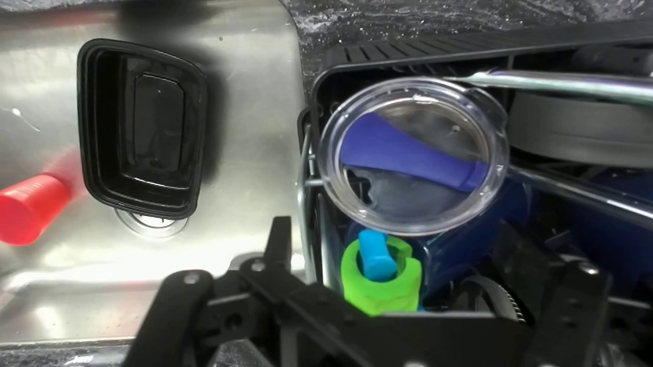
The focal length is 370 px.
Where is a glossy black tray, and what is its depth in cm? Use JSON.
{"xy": [158, 127], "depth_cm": 51.6}
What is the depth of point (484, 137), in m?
0.178
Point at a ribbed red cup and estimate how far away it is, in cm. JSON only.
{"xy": [30, 209], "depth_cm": 48.7}
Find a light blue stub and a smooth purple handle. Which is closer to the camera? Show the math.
Light blue stub: at (377, 258), depth ≈ 16.1 cm
Smooth purple handle: at (408, 155), depth ≈ 18.3 cm
Depths: 16.1 < 18.3
Closer: light blue stub
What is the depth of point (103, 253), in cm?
61.6
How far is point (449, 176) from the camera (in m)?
0.172
